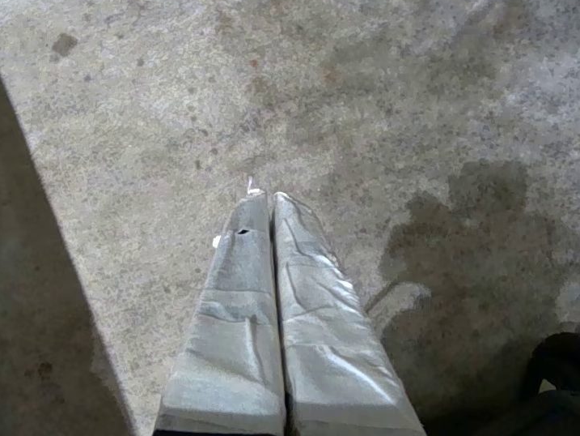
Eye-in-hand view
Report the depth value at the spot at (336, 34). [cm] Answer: 49.9 centimetres
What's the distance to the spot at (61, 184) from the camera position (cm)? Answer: 48.9 centimetres
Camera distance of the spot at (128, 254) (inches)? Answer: 19.8 inches
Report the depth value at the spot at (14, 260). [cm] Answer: 49.2 centimetres
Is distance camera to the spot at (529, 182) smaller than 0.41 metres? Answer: no
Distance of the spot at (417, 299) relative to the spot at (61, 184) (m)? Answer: 0.371 metres
